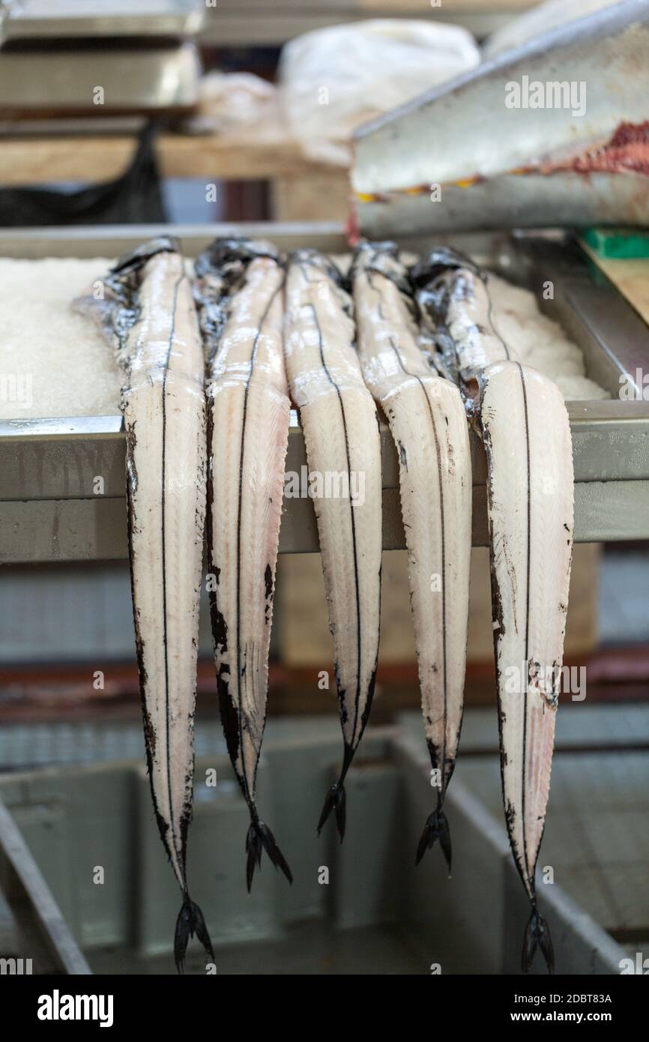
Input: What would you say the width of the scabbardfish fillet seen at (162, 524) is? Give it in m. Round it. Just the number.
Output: 0.09
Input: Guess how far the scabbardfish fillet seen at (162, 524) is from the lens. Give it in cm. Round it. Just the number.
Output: 215
